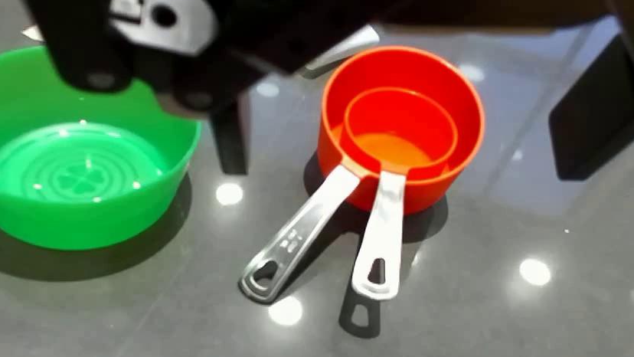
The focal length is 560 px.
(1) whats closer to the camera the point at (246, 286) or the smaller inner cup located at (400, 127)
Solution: I'd say the point at (246, 286).
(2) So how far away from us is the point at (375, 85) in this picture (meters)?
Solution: Maybe 0.351 m.
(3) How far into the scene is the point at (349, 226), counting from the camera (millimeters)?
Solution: Roughly 325 mm from the viewpoint.
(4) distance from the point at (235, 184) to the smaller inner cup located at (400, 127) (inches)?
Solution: Estimated: 4.3 in.
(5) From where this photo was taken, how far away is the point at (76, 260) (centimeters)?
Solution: The point at (76, 260) sits about 27.5 cm away.
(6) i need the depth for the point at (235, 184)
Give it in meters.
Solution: 0.328 m, roughly.
